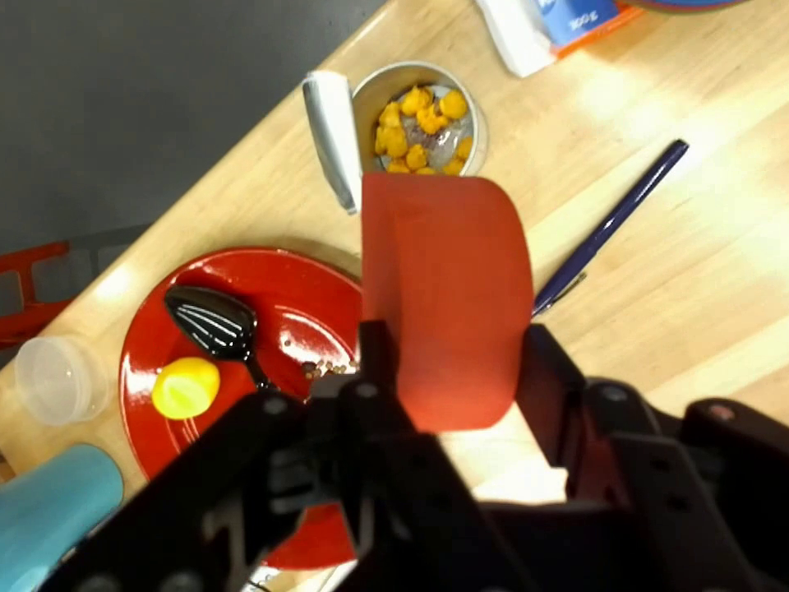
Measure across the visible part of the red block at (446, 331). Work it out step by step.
True size ≈ 7.2 cm
Edges: (445, 432), (448, 177)
Size in pixels = sqrt((448 - 445)^2 + (432 - 177)^2) = 255 px
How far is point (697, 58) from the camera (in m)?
0.367
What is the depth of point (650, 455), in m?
0.098
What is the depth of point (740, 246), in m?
0.376
